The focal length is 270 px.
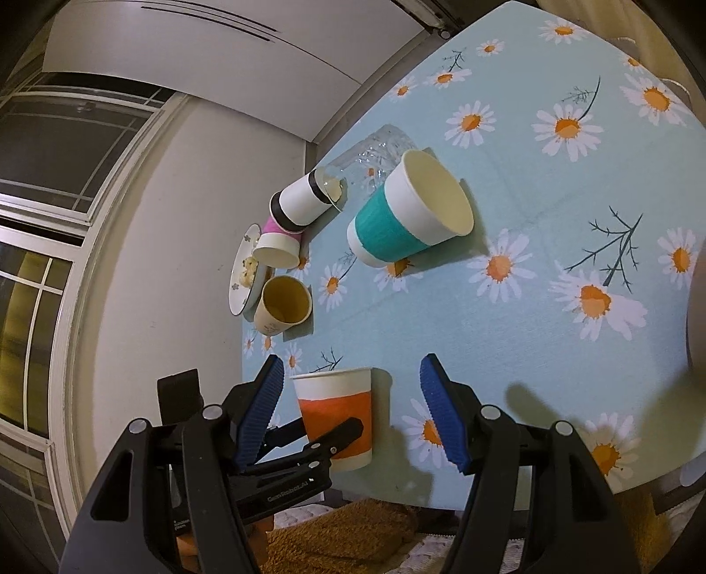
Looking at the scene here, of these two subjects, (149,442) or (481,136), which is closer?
(149,442)

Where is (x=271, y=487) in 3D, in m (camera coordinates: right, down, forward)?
(-0.047, 0.115, 0.126)

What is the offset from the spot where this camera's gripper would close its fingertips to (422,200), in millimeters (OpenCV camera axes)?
(46, -96, 34)

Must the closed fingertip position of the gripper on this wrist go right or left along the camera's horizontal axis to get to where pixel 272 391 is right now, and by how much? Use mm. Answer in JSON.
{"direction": "left", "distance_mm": 32}

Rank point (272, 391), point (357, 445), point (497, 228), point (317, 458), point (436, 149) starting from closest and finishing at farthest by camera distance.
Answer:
point (272, 391) < point (317, 458) < point (497, 228) < point (357, 445) < point (436, 149)

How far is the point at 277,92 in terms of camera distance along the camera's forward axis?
1.167 metres

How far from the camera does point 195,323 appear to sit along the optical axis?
77.7cm

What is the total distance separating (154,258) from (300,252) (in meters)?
0.670

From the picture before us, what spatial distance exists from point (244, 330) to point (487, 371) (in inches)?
21.64

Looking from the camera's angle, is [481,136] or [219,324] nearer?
[481,136]

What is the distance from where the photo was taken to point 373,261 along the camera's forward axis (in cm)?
23.5

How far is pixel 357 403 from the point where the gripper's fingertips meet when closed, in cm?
10.2

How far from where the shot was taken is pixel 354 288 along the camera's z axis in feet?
0.996

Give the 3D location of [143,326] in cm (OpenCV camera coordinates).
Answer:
(-63.6, 10.4, 65.2)

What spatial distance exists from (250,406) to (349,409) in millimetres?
145

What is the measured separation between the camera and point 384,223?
0.196 metres

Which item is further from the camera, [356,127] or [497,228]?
[356,127]

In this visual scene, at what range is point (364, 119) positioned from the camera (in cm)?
36.2

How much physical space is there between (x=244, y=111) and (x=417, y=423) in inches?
66.73

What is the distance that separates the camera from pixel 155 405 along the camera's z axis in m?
0.595

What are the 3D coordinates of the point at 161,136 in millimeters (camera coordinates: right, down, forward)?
(-882, -736, 880)

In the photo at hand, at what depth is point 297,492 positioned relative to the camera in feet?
0.435

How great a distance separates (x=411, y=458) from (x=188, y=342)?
0.782 meters

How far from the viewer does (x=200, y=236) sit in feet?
2.928

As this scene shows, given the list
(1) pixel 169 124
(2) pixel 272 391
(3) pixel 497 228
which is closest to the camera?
(2) pixel 272 391

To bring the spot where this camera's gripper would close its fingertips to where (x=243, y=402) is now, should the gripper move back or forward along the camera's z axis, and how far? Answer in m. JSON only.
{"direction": "back", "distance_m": 0.047}

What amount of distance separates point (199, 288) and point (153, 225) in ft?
1.004
